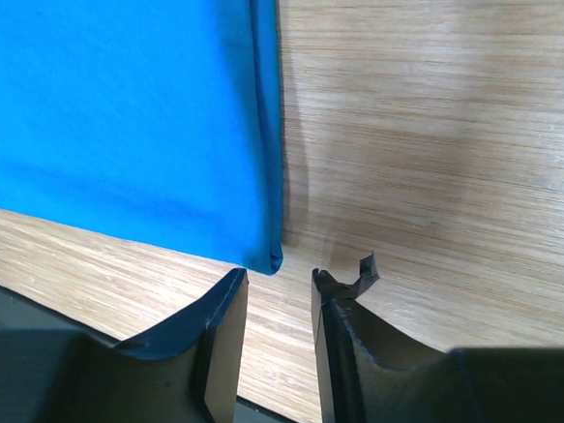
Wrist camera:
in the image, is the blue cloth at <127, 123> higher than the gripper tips yes
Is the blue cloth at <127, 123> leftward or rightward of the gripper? left
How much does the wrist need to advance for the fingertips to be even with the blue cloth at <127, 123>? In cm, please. 5.1 cm
